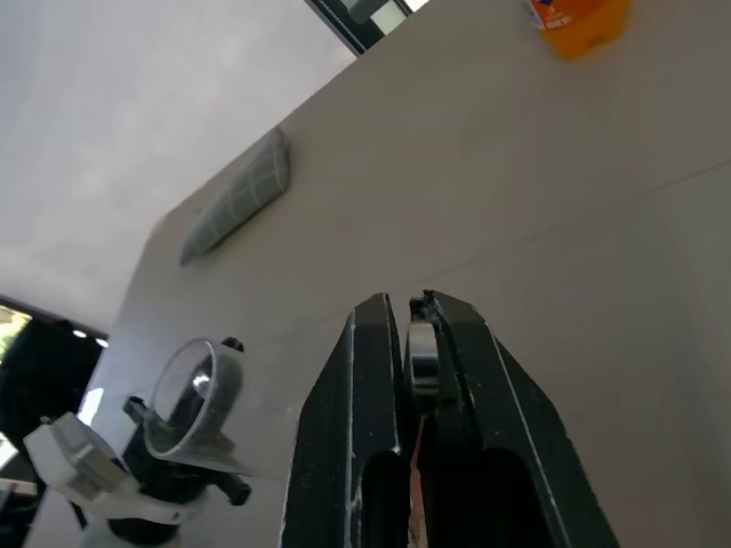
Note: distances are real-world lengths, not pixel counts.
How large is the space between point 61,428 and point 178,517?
0.10m

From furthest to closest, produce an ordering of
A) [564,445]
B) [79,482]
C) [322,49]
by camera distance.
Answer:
[322,49]
[79,482]
[564,445]

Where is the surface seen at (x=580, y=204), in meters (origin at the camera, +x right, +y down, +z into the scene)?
(0.130, -0.039, 0.264)

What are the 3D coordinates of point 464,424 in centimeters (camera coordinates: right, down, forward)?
(1.4, 2.1, 6.2)

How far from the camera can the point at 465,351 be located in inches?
2.83

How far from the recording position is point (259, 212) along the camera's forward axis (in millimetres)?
592

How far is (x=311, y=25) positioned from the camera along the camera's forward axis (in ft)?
2.60

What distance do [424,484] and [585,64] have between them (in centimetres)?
34.0

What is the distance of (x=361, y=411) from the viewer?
62 millimetres

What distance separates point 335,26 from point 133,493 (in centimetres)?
73.3

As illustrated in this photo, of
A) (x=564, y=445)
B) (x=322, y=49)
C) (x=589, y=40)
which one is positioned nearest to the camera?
(x=564, y=445)

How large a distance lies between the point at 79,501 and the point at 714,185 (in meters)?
0.37

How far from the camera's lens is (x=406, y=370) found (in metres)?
0.07

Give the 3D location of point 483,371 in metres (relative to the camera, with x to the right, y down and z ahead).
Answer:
(0.019, 0.015, 0.068)

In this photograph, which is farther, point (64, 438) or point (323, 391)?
point (64, 438)

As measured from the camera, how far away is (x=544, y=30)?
12.12 inches

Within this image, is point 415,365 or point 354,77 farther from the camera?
point 354,77

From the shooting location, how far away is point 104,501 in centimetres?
25.7

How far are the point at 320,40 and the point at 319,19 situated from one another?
0.127 ft

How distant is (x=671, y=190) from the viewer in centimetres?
23.0

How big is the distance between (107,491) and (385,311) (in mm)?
258

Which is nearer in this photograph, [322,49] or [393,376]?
[393,376]

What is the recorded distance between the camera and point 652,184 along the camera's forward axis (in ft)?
0.78
